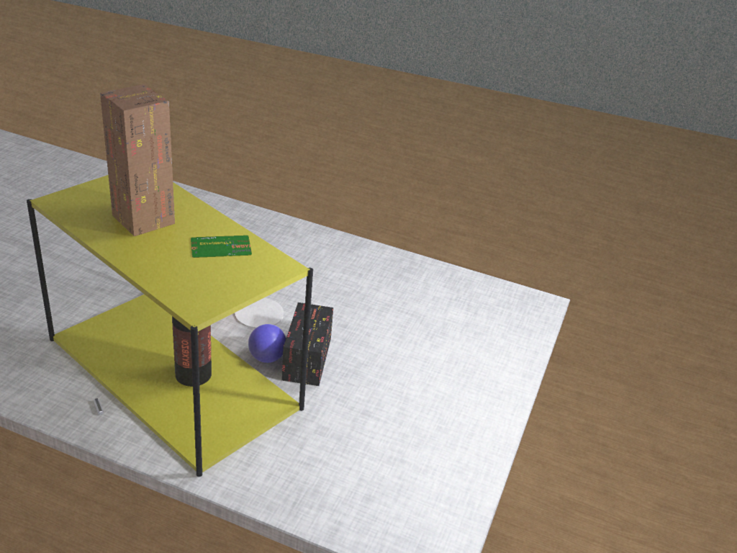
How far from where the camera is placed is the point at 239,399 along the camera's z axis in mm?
1331

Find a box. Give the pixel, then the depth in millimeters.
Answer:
(315,345), 1360 millimeters

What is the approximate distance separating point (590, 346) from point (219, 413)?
1.793m

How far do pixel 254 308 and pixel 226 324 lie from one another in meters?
0.067

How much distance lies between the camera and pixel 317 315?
142.5cm

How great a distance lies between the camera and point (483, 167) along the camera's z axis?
383.4cm

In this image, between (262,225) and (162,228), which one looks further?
(262,225)

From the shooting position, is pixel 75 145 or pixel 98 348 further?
pixel 75 145

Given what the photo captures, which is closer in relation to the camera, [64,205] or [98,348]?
[64,205]

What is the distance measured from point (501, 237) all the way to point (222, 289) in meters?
2.335

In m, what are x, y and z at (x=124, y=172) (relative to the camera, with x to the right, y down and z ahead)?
(-0.345, -0.147, 1.159)

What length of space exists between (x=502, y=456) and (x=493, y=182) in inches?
100.40

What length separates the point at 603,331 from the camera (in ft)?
9.419

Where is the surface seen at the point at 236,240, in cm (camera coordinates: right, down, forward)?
(-19.8, -5.4, 122.6)

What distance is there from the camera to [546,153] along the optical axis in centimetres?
402.8

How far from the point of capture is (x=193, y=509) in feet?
6.852

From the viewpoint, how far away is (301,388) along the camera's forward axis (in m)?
1.310

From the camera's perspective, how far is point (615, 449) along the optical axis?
94.59 inches

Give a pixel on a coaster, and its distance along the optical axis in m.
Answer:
[260, 314], 1.529 m
